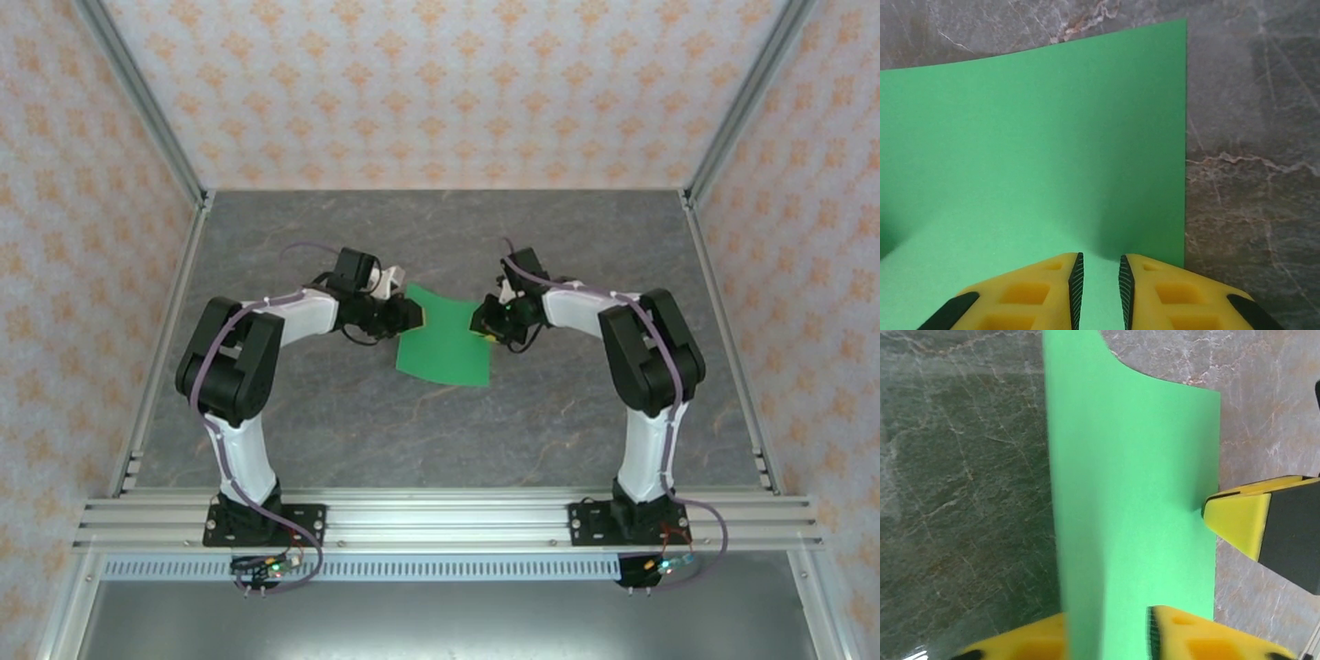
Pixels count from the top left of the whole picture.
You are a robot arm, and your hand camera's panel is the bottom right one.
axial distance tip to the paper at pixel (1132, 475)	67 mm
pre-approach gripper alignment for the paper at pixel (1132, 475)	right: 3 mm; up: 23 mm
